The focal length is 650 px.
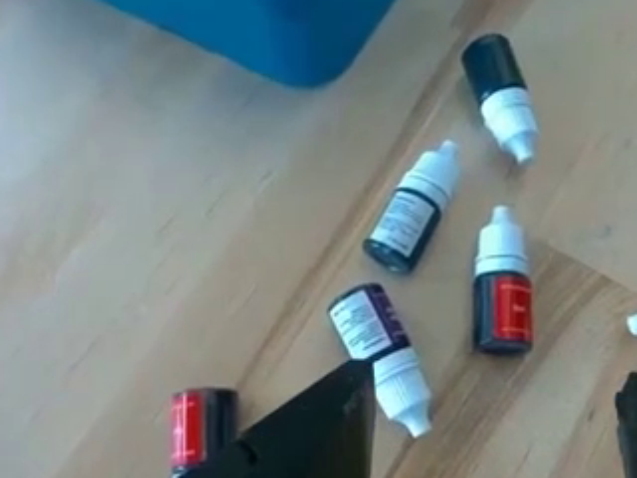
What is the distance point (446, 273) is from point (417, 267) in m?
0.01

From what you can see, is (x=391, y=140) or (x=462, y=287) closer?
(x=462, y=287)

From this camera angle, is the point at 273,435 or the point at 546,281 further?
the point at 546,281

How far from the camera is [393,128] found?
0.25 metres

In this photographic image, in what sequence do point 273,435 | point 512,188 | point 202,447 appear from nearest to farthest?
point 273,435 < point 202,447 < point 512,188

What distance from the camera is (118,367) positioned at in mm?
227

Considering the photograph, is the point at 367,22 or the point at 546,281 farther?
the point at 367,22

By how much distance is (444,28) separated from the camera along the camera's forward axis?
26.5 cm

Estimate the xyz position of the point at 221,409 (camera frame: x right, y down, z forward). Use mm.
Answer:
(-28, 52, 202)

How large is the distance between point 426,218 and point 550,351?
0.06 m

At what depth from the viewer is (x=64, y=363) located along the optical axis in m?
0.23

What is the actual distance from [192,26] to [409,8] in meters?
0.09

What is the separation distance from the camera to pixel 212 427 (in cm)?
19.8

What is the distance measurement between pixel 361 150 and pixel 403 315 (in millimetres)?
67

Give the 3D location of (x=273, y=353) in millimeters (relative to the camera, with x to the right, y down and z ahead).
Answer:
(-14, 38, 220)

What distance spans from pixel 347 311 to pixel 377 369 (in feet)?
0.07

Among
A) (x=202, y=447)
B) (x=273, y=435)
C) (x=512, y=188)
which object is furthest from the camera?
(x=512, y=188)

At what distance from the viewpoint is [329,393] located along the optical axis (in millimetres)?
90

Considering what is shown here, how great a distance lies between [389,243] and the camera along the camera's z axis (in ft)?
0.68

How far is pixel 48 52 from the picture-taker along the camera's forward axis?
0.938ft

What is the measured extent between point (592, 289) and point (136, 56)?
20.0 cm

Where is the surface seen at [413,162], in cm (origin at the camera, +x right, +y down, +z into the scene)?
(3.6, -2.9, 24.1)

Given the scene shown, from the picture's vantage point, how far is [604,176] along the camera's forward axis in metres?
0.23
